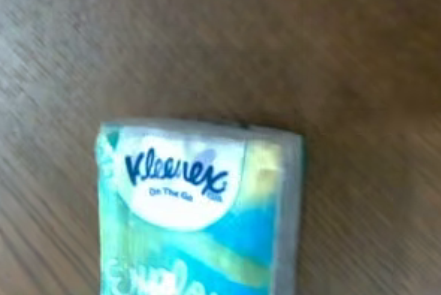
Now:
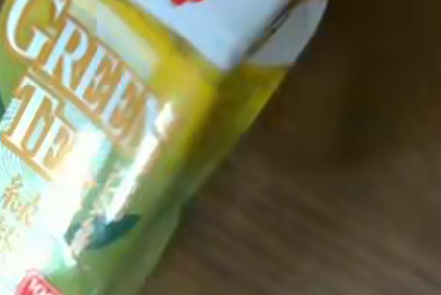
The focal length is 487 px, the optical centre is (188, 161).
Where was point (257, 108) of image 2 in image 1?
out of view
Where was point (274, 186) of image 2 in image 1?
out of view
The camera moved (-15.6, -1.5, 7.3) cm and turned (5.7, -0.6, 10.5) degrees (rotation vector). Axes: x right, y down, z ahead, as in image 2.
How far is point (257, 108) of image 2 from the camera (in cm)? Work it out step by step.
In image 1: out of view, so can't triangulate
Depth by eye ≈ 11.2 cm
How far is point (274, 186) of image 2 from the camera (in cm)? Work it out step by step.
In image 1: out of view, so can't triangulate
Depth by eye ≈ 13.5 cm
